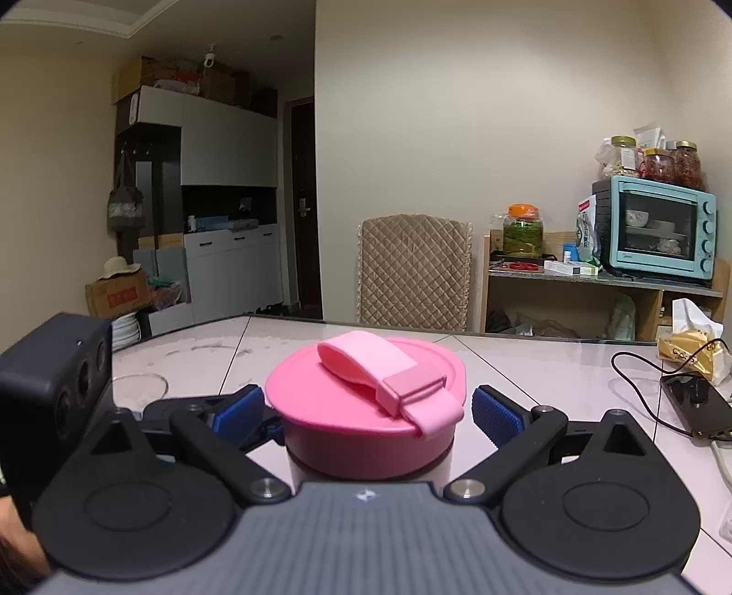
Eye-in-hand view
Quick check: how far is the pink cap located at (366, 403) from the surface at (559, 172)?
Answer:
approx 1.320 metres
Estimate the distance from the camera to the surface at (312, 244).
Answer:
Close to 3.215 metres.
